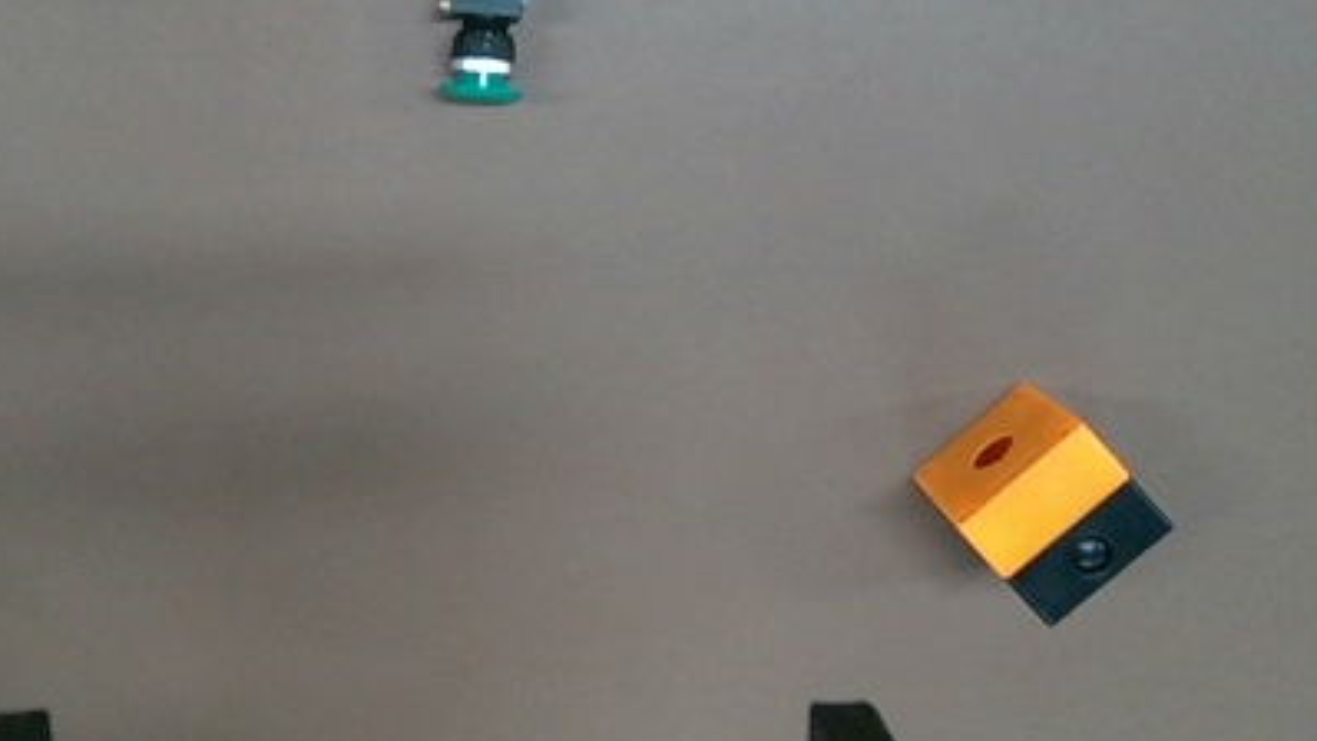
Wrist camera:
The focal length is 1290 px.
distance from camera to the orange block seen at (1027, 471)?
around 55.6 centimeters
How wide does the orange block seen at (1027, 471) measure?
around 7.0 centimeters
